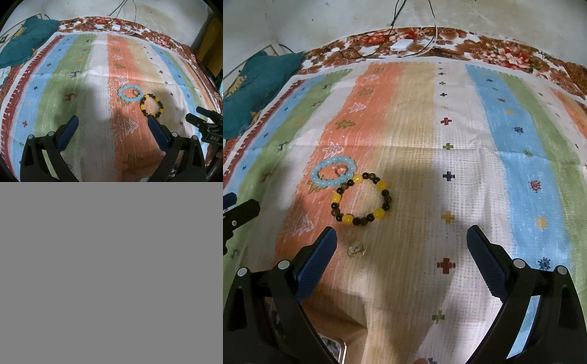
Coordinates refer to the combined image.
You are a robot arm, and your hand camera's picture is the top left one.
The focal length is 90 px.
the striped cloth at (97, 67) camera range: 0.273 m.
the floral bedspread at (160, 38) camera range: 0.661 m.
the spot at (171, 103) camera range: 0.245 m.
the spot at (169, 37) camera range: 0.743 m.
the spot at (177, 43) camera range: 0.724 m.
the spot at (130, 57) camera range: 0.355 m.
